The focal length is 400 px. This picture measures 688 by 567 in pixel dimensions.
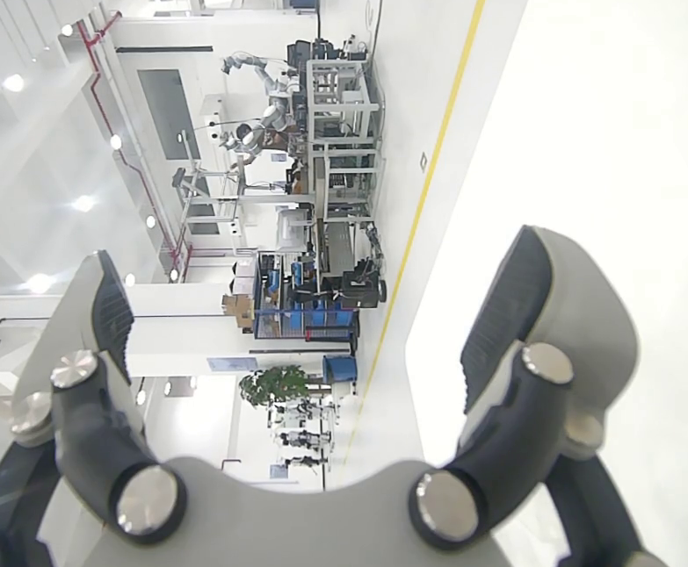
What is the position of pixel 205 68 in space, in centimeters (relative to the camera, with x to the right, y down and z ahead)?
(-235.4, -362.8, 590.8)

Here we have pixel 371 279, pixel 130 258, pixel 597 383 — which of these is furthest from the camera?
pixel 130 258

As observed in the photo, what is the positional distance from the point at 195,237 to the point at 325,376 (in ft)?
11.360

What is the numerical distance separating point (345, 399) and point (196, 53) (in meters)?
6.179

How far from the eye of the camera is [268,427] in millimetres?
7374

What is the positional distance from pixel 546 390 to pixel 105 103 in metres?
7.070

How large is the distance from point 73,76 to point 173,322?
11.888ft

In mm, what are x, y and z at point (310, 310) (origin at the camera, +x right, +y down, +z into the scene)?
(-478, 311, 5256)

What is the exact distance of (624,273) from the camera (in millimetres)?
343

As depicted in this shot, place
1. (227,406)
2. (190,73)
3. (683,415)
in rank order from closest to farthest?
(683,415)
(190,73)
(227,406)

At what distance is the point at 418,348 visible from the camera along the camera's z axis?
93.7 cm

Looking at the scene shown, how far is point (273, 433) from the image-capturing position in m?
7.403

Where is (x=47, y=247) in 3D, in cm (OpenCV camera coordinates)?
(-399.1, -47.3, 481.0)

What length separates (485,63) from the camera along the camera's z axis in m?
1.894

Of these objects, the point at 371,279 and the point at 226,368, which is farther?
the point at 226,368

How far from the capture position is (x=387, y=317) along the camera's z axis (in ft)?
13.683

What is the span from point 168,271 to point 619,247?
309.82 inches

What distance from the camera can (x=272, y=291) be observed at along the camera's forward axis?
5.501 meters

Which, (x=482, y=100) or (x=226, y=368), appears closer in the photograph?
(x=482, y=100)

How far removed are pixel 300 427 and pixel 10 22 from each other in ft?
22.523

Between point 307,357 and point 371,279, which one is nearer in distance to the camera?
point 371,279

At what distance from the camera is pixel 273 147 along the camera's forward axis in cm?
403.0

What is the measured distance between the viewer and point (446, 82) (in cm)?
235.1
